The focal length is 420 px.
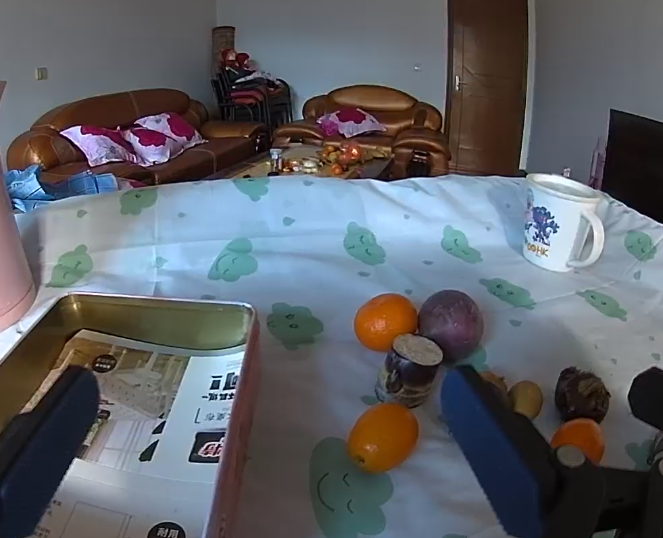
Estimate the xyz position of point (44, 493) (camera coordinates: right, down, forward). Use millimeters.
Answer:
(-57, 49, 62)

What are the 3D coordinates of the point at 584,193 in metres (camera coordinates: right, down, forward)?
(0.314, -0.086, 0.431)

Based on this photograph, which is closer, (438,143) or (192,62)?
(438,143)

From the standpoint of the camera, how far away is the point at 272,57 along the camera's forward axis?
4091 mm

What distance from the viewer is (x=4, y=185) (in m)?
0.280

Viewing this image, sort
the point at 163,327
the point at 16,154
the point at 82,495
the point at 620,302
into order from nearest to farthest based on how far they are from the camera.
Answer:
the point at 82,495, the point at 163,327, the point at 620,302, the point at 16,154

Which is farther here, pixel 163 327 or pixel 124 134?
pixel 124 134

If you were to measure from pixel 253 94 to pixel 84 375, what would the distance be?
409.9 cm

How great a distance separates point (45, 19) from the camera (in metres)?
1.952

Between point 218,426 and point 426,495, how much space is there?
0.125 metres

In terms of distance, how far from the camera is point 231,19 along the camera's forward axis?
3991 millimetres

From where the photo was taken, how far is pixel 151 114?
2.890 meters

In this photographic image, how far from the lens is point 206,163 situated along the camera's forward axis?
2618mm

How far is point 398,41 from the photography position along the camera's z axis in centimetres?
377.8

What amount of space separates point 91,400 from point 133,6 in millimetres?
3878

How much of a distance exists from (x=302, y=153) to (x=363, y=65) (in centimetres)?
221.1

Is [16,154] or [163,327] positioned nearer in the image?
[163,327]

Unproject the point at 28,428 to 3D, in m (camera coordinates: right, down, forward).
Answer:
(-0.061, 0.035, 0.064)

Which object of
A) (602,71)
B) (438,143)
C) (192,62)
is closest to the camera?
(602,71)

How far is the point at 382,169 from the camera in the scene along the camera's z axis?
7.341 ft

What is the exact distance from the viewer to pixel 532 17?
335.4 centimetres

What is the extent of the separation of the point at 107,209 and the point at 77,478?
1.054ft

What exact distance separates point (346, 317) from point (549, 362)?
17.4 centimetres
